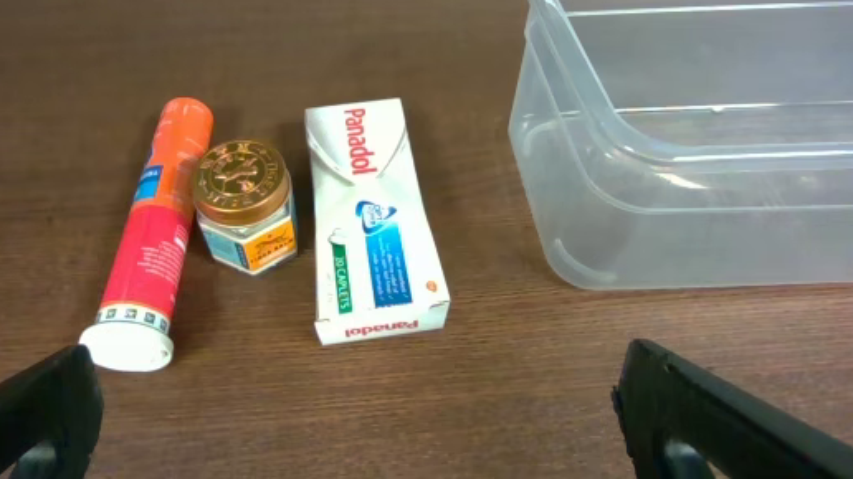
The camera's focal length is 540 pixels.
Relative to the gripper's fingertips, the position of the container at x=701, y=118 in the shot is higher.
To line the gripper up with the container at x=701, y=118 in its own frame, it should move 0.196 metres right and 0.030 metres down.
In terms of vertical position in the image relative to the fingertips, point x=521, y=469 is further down.
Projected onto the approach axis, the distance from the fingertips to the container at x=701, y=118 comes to 0.225 metres.
